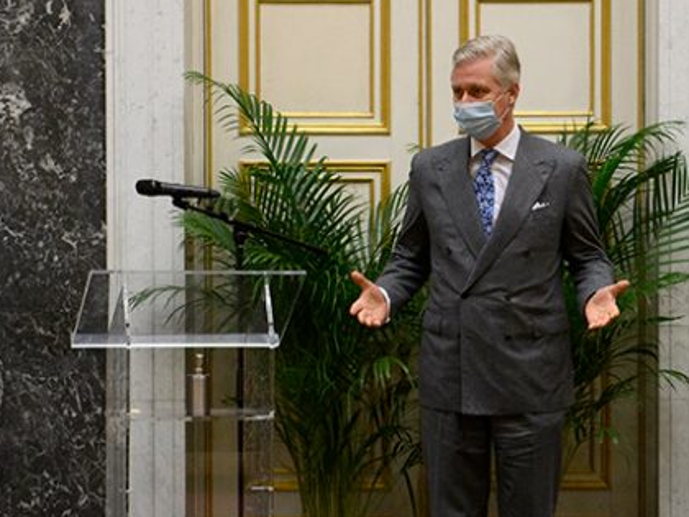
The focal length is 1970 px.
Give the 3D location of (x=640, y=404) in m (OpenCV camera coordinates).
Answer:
(1.01, 0.50, 6.70)

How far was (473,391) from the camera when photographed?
17.3 feet

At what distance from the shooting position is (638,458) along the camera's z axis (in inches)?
265

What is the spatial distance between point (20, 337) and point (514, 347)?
2.01m

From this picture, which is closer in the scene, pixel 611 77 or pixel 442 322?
pixel 442 322

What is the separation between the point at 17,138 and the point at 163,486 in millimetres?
1908

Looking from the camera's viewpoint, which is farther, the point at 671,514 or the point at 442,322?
the point at 671,514

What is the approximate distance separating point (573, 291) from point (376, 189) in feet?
3.31

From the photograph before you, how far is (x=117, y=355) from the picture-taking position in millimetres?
5030

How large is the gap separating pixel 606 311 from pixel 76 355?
7.01 feet

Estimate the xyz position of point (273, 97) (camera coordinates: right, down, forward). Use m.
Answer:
(-0.24, -0.55, 6.81)

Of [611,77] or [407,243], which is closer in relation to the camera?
[407,243]

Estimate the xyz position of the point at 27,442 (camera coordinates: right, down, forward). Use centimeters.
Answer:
(-104, 61, 656)

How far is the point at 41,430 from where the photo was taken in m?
6.57

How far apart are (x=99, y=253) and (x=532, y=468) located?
1902 millimetres

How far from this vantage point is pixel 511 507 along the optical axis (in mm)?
5342

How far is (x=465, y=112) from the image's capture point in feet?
17.3

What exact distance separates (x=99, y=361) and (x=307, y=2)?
1.42 m

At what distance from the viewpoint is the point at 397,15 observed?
267 inches

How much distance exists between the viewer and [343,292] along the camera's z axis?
616 cm

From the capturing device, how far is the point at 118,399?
16.6 ft
